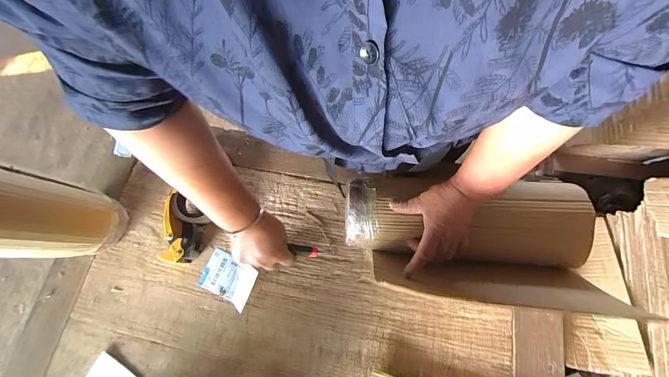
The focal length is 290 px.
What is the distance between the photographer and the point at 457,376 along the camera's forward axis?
0.491m

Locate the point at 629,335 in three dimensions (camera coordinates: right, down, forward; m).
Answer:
(0.488, 0.243, 0.480)

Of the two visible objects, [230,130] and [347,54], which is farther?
[230,130]

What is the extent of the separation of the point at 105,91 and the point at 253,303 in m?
0.417

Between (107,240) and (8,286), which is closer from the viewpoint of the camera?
(107,240)

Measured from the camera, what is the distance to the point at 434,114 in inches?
7.19

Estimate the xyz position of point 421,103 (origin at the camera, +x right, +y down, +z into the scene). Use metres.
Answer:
(0.053, -0.052, 0.177)

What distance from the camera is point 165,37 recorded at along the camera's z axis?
0.172 metres

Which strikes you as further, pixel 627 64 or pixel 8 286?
pixel 8 286

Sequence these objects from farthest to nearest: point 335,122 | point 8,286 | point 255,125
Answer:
point 8,286 > point 255,125 > point 335,122

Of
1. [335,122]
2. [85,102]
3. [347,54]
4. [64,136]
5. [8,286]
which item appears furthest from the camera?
[64,136]

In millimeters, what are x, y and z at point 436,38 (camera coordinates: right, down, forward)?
(53, -79, 152)

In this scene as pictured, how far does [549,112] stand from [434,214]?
0.587 ft

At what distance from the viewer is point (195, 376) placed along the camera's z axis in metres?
0.505

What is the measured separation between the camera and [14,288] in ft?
3.544

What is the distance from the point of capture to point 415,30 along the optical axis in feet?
0.503

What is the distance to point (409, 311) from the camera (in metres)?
0.529

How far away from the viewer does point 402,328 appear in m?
0.521

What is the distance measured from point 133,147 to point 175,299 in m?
0.353

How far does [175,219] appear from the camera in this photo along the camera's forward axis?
0.557 m

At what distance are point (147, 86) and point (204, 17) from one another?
0.150 m

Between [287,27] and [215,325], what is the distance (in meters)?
0.539

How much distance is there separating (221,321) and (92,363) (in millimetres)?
226
